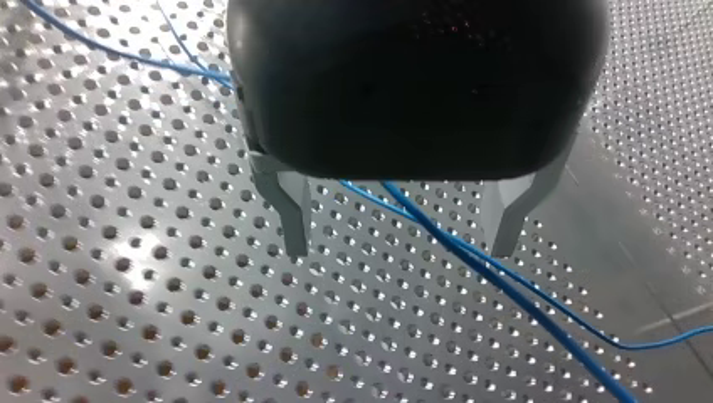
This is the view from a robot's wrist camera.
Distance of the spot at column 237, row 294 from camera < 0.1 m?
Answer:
No
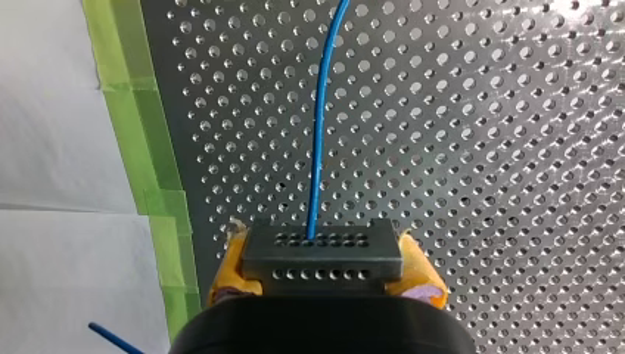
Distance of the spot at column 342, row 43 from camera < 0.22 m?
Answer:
No
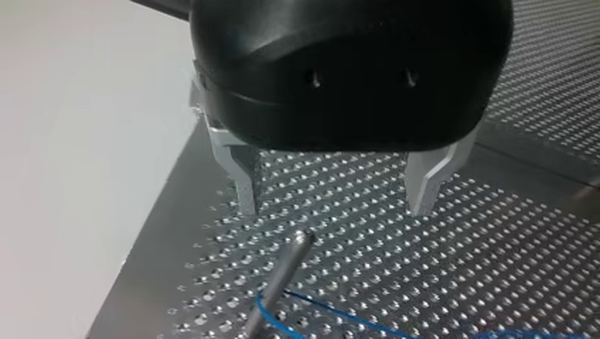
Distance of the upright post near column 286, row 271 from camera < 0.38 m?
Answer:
Yes
